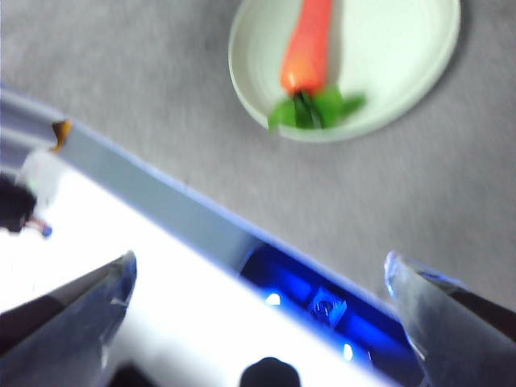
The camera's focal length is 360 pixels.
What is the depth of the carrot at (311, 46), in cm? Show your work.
True size ≈ 3.5 cm
Endpoints: (288, 45), (328, 48)
Size in pixels = √((328 − 288)² + (48 − 45)²) = 40 px
Distance = focal length × true size ÷ size in pixels = 360 × 3.5 ÷ 40 = 31.5 cm
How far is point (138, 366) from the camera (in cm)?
34.4
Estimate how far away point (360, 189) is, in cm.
30.8
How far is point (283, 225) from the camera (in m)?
0.328
